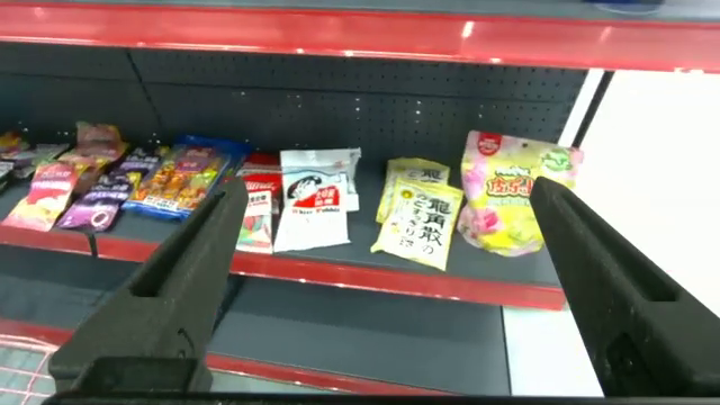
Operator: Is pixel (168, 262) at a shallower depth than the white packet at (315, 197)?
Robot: Yes.
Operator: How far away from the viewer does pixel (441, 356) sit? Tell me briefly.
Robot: Estimated at 94.4 centimetres.
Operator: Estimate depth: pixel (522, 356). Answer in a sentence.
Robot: I'd say 99.7 centimetres.
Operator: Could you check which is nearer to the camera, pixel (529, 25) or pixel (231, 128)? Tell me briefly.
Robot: Pixel (529, 25), I think.
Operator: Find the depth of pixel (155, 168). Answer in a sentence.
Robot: I'd say 81.5 centimetres.
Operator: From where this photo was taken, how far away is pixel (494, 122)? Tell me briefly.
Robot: 75.7 centimetres or so.
